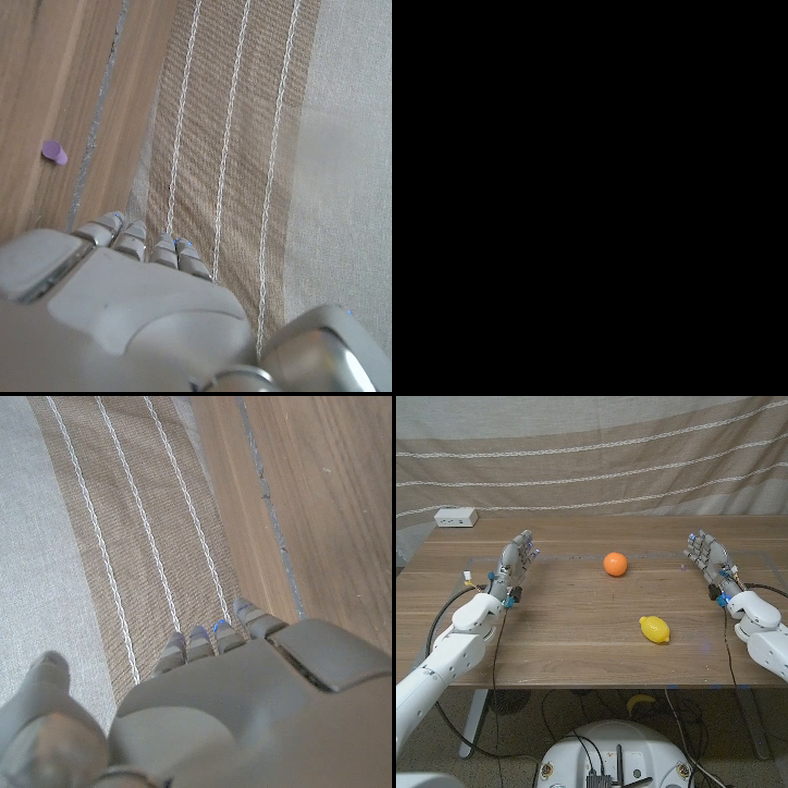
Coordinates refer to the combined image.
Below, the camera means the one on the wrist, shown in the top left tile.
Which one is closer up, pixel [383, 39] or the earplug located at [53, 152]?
The earplug located at [53, 152] is in front.

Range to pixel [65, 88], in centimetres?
Pixel [65, 88] sits about 19.8 cm away.

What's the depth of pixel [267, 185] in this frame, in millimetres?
I'd estimate 547 mm.

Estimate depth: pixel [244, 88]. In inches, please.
Somewhere near 22.1 in.

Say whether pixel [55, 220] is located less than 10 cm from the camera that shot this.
Nope.

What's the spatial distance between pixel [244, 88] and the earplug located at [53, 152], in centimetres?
roughly 46.9 cm

